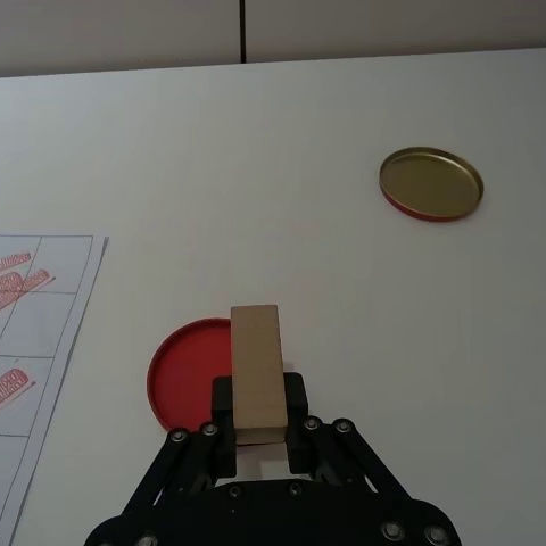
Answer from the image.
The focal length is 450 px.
The real-world length of the stamp near (257, 369) comes to approximately 50mm.
The real width of the stamp near (257, 369) is roughly 19mm.
The stamp near (257, 369) and the brass-coloured disc near (429, 183) are 205mm apart.
The distance from the camera to the brass-coloured disc near (429, 183) comes out to 301mm.
Of the two, the red disc near (184, 381) and the stamp near (257, 369), the farther is the red disc.
